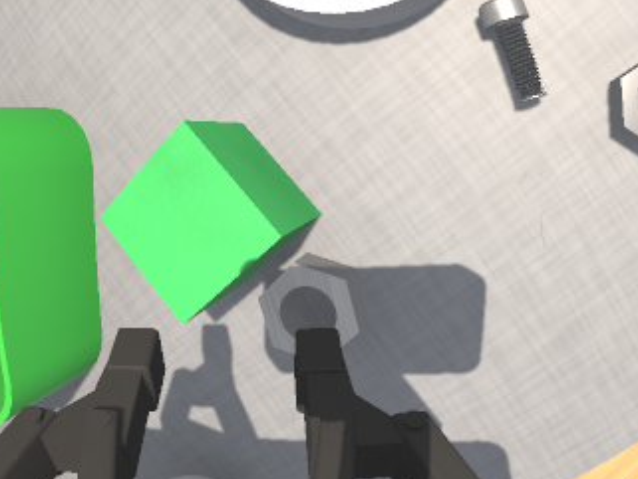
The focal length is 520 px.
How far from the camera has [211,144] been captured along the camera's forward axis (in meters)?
0.148

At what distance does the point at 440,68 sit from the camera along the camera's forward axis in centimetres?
16.5

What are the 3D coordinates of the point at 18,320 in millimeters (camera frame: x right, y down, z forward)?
(-111, 31, 169)

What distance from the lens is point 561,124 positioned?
15.8cm

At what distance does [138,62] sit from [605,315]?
20.2 centimetres

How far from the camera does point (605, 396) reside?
17.0 cm

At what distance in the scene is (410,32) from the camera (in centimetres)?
16.5

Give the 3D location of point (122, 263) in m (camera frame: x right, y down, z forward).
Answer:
(-0.084, 0.010, 0.211)

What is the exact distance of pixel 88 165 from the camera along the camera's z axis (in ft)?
0.667

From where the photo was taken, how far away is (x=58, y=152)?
185 mm

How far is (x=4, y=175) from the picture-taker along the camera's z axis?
158 millimetres

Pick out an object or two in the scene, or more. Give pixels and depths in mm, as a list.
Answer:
- bolt (513,42): 147 mm
- bin (20,255): 169 mm
- nut (320,277): 171 mm
- cube (207,213): 147 mm
